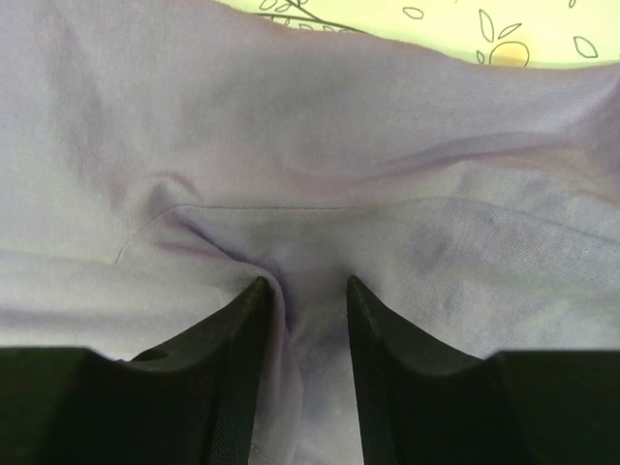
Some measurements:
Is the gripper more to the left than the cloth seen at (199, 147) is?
No.

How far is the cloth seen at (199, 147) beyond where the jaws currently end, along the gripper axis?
34 mm.

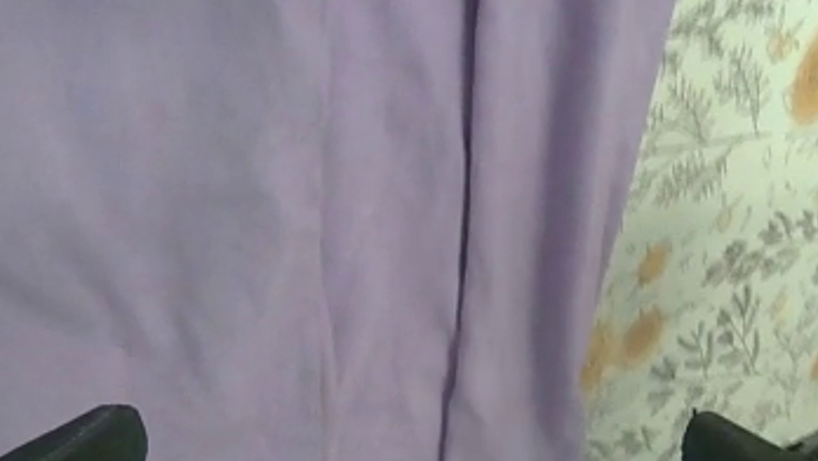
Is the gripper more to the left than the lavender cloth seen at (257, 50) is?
No.

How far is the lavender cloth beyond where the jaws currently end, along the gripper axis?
113 mm.

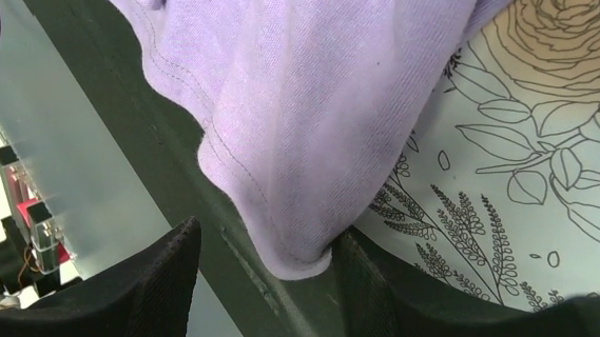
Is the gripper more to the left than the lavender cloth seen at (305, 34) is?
Yes.

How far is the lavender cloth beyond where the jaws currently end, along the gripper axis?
17 mm.

